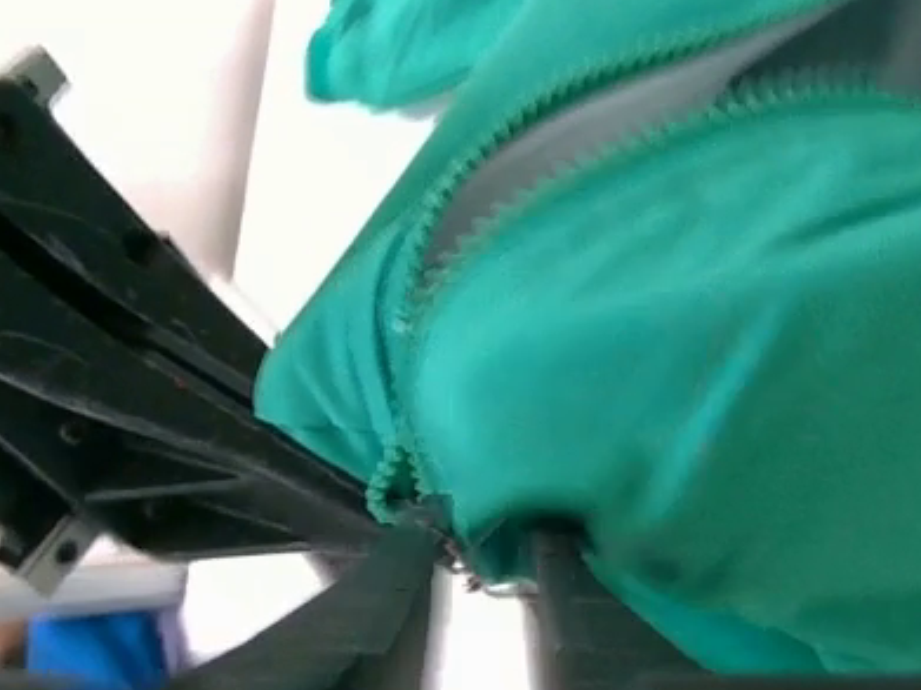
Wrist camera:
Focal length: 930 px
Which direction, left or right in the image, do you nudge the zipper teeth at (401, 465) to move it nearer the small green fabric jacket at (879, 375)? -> right
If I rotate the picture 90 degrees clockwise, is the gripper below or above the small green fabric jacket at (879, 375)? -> above
